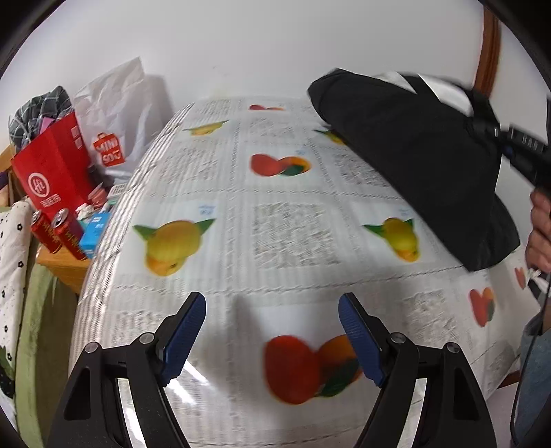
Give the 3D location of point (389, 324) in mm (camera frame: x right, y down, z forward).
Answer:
(97, 71, 145)

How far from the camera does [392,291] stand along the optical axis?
16.5 cm

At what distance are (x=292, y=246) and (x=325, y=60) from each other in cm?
49.5

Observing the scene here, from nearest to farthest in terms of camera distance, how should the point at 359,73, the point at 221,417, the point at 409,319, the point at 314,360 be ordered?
the point at 221,417 < the point at 314,360 < the point at 409,319 < the point at 359,73

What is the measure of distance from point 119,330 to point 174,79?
550 mm

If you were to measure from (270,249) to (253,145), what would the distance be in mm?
184

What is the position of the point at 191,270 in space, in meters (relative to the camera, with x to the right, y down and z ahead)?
(-0.065, 0.026, 0.163)

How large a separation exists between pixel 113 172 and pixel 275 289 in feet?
1.74

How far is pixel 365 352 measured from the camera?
0.236 ft

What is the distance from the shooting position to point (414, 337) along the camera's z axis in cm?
13.7

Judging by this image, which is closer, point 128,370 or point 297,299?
point 128,370

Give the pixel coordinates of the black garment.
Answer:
(424, 161)

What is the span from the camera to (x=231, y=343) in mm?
131

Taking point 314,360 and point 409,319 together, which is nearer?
point 314,360

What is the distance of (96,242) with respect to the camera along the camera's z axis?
0.945 feet

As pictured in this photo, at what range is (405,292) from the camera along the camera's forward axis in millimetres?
164

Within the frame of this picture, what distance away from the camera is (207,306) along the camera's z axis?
0.15 meters

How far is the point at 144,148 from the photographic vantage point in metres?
0.41
